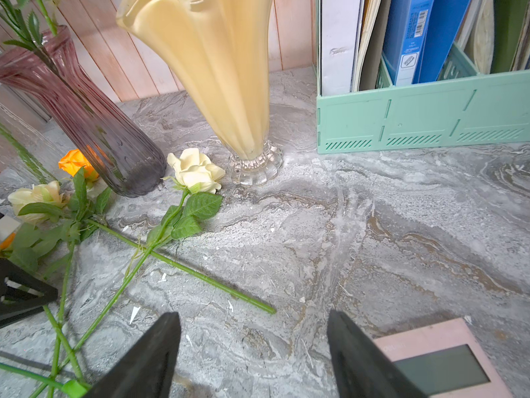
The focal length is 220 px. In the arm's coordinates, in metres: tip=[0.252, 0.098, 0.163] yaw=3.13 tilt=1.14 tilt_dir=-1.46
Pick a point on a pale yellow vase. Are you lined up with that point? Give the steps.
Pale yellow vase: at (209, 36)
Where the gripper would land, going straight down: (298, 356)
Error right in the picture: about -0.026 m
Error up in the picture: about 0.179 m
Picture right, in the arm's axes = (cos(yaw), sin(yaw)) = (cos(3.13), sin(3.13)) = (-1.000, 0.012)
Picture up, in the arm's axes = (-sin(yaw), cos(yaw)) = (-0.012, -1.000)
Move = error right * picture right + error up * picture up = -0.026 * (-1.000, 0.012) + 0.179 * (-0.012, -1.000) = (0.024, -0.179) m
New position = tip + move = (0.252, 0.098) + (0.024, -0.179) = (0.276, -0.081) m
Length of the move = sqrt(0.024^2 + (-0.179)^2) = 0.181 m
Lined up (within 0.02 m)? 0.181 >= 0.02, so no
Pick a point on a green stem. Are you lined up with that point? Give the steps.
Green stem: at (10, 368)
Where the gripper would land, going straight down: (298, 356)
Error right in the picture: about -0.352 m
Error up in the picture: about -0.010 m
Picture right, in the arm's axes = (cos(yaw), sin(yaw)) = (cos(3.13), sin(3.13)) = (-1.000, 0.012)
Picture up, in the arm's axes = (-sin(yaw), cos(yaw)) = (-0.012, -1.000)
Move = error right * picture right + error up * picture up = -0.352 * (-1.000, 0.012) + (-0.010) * (-0.012, -1.000) = (0.352, 0.006) m
New position = tip + move = (0.252, 0.098) + (0.352, 0.006) = (0.604, 0.104) m
Length of the move = sqrt(0.352^2 + 0.006^2) = 0.352 m
Lined up (within 0.02 m)? 0.352 >= 0.02, so no
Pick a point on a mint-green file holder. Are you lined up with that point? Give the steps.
Mint-green file holder: at (472, 108)
Where the gripper would land, going straight down: (298, 356)
Error right in the picture: about 0.225 m
Error up in the picture: about 0.210 m
Picture right, in the arm's axes = (cos(yaw), sin(yaw)) = (cos(3.13), sin(3.13)) = (-1.000, 0.012)
Picture up, in the arm's axes = (-sin(yaw), cos(yaw)) = (-0.012, -1.000)
Move = error right * picture right + error up * picture up = 0.225 * (-1.000, 0.012) + 0.210 * (-0.012, -1.000) = (-0.228, -0.207) m
New position = tip + move = (0.252, 0.098) + (-0.228, -0.207) = (0.024, -0.109) m
Length of the move = sqrt((-0.228)^2 + (-0.207)^2) = 0.308 m
Lined up (within 0.02 m)? 0.308 >= 0.02, so no
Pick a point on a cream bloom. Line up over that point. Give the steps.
Cream bloom: at (196, 170)
Where the gripper would land, going straight down: (298, 356)
Error right in the picture: about -0.115 m
Error up in the picture: about 0.202 m
Picture right, in the arm's axes = (cos(yaw), sin(yaw)) = (cos(3.13), sin(3.13)) = (-1.000, 0.012)
Picture up, in the arm's axes = (-sin(yaw), cos(yaw)) = (-0.012, -1.000)
Move = error right * picture right + error up * picture up = -0.115 * (-1.000, 0.012) + 0.202 * (-0.012, -1.000) = (0.113, -0.203) m
New position = tip + move = (0.252, 0.098) + (0.113, -0.203) = (0.365, -0.105) m
Length of the move = sqrt(0.113^2 + (-0.203)^2) = 0.232 m
Lined up before moving (within 0.02 m)? 0.232 >= 0.02, so no
